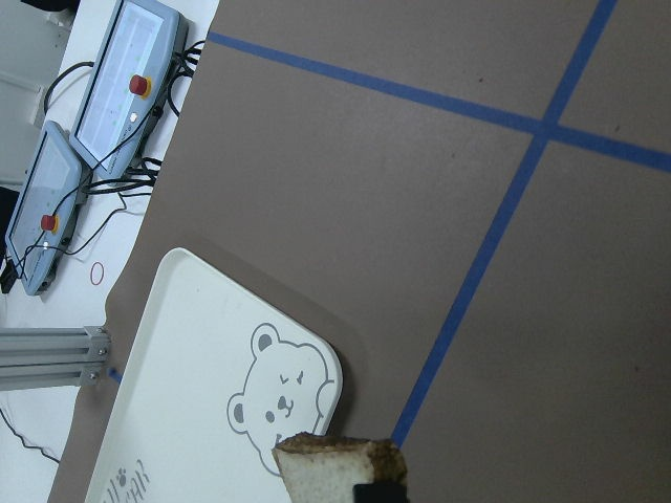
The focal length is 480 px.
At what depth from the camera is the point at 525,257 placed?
0.985 feet

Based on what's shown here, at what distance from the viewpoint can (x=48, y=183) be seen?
3.173ft

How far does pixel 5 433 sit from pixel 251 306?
30.87 inches

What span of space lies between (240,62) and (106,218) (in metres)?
0.471

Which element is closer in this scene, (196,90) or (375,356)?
(375,356)

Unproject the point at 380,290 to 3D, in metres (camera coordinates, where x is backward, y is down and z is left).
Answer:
(-0.361, 0.031, -0.033)

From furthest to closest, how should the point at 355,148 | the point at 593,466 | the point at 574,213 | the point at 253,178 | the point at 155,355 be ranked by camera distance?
1. the point at 155,355
2. the point at 253,178
3. the point at 355,148
4. the point at 574,213
5. the point at 593,466

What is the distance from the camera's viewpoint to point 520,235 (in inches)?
11.98

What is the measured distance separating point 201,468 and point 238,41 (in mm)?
430

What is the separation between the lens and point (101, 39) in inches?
37.08

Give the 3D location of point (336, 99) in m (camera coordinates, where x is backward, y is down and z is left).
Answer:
(-0.415, -0.130, 0.000)

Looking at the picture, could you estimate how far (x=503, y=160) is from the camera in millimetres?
318

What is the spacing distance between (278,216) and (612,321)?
10.86 inches

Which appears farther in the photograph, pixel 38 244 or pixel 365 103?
pixel 38 244

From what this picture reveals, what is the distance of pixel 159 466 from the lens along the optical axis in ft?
1.605

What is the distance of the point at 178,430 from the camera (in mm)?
479

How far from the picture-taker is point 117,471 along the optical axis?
533 mm

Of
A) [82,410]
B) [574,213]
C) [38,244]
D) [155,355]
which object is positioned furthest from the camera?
[38,244]

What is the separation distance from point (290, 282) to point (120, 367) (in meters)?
0.274

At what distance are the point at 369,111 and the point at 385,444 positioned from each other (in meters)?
0.305

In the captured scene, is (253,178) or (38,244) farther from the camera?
(38,244)

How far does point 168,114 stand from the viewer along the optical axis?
2.449 ft

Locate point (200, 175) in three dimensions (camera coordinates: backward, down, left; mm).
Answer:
(-519, -80, 145)
